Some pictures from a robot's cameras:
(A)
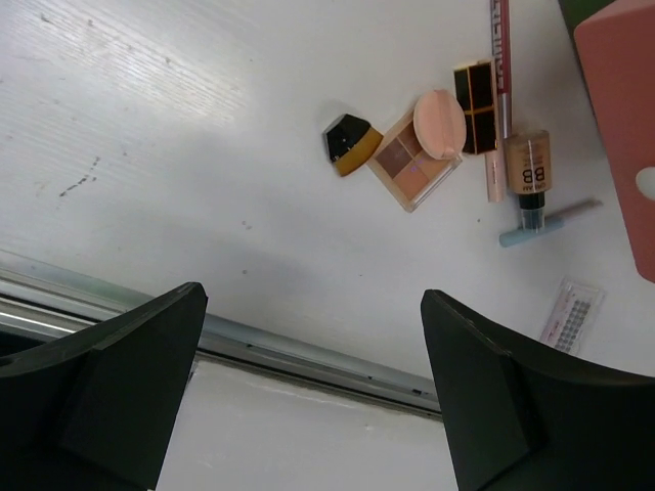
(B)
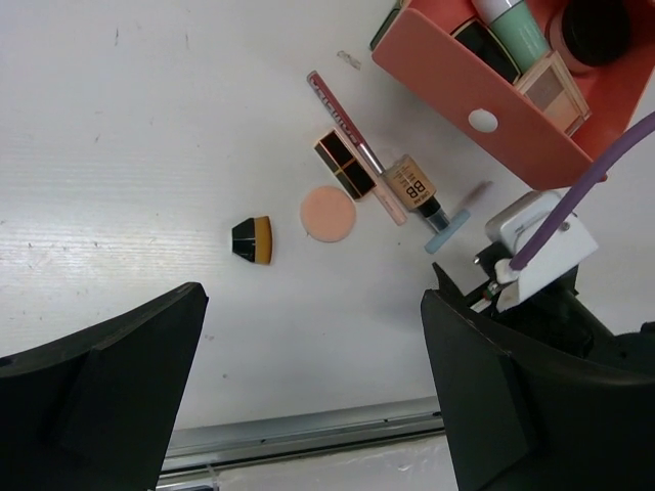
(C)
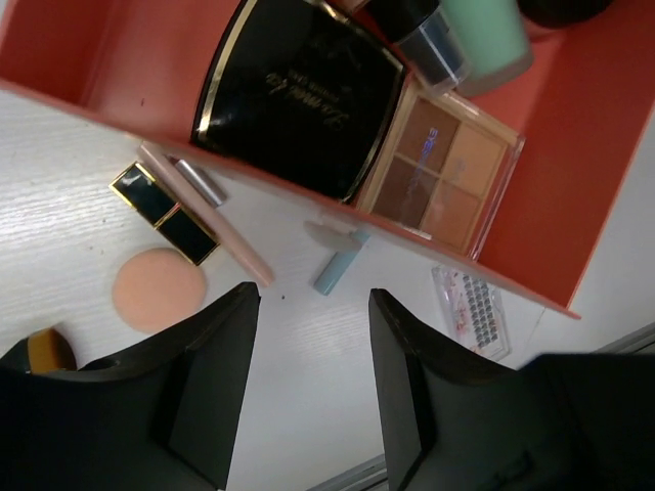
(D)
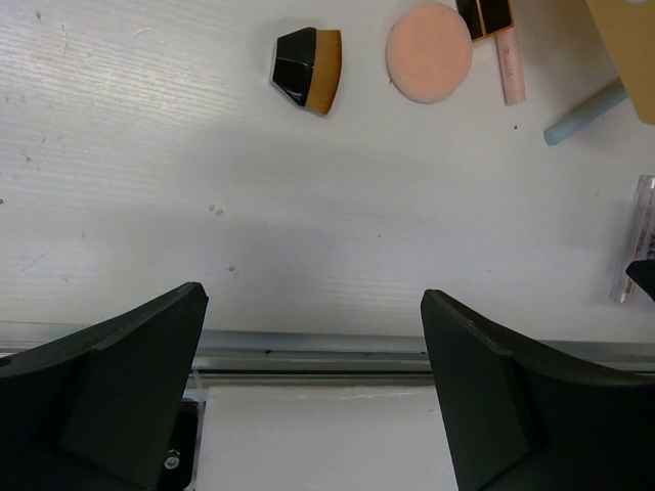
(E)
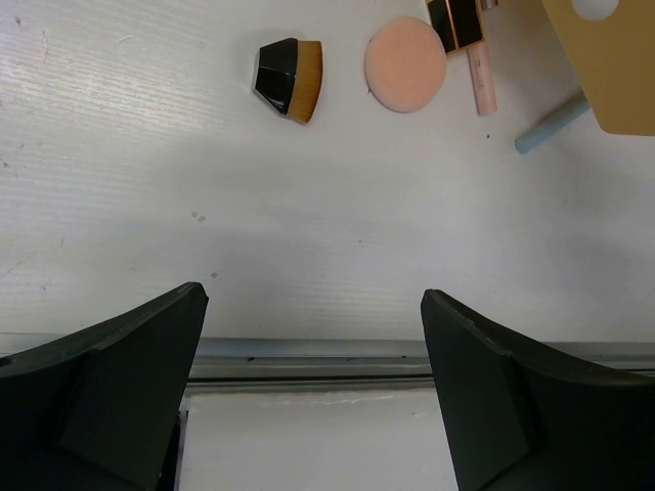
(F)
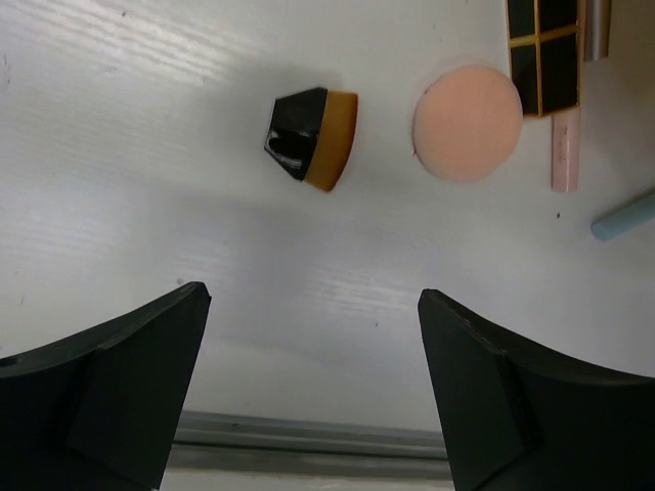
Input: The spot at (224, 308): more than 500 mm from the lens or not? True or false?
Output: False.
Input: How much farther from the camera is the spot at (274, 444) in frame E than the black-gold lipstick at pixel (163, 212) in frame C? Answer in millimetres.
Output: 46 mm.
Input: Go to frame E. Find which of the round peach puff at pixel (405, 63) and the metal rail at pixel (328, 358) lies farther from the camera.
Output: The metal rail.
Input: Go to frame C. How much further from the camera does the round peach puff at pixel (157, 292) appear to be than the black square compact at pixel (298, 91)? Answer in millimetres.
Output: 133 mm.
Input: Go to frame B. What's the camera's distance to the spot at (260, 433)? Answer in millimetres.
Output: 398 mm.
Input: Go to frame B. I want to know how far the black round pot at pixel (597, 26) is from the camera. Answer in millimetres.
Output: 322 mm.
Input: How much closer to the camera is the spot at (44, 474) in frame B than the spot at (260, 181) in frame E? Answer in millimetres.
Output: 190 mm.
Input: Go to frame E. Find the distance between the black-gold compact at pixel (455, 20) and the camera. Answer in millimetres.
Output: 257 mm.
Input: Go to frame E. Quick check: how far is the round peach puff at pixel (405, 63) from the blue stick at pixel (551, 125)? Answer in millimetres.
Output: 139 mm.
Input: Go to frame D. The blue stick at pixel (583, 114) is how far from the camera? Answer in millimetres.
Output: 300 mm.
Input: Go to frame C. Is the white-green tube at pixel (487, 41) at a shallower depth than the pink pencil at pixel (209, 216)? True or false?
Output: True.
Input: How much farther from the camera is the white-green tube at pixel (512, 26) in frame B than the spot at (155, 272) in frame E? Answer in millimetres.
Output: 51 mm.
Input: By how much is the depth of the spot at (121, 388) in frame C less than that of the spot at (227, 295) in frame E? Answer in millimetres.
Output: 219 mm.
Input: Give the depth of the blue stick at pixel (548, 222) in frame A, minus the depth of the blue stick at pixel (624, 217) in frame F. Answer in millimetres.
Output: 161 mm.
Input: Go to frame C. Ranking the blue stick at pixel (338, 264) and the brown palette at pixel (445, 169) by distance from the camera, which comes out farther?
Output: The blue stick.
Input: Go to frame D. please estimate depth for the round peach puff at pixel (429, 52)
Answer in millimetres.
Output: 255 mm.
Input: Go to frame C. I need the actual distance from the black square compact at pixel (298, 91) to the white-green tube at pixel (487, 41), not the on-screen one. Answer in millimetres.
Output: 76 mm.
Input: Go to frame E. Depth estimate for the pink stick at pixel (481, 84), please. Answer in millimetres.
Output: 290 mm.
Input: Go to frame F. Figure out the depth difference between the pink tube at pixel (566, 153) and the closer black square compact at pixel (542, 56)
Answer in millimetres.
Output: 34 mm.
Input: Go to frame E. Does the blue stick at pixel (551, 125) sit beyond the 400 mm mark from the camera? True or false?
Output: False.
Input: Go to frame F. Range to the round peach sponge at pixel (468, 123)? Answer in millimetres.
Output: 204 mm.
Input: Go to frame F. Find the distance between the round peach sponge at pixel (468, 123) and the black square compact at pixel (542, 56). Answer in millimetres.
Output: 43 mm.
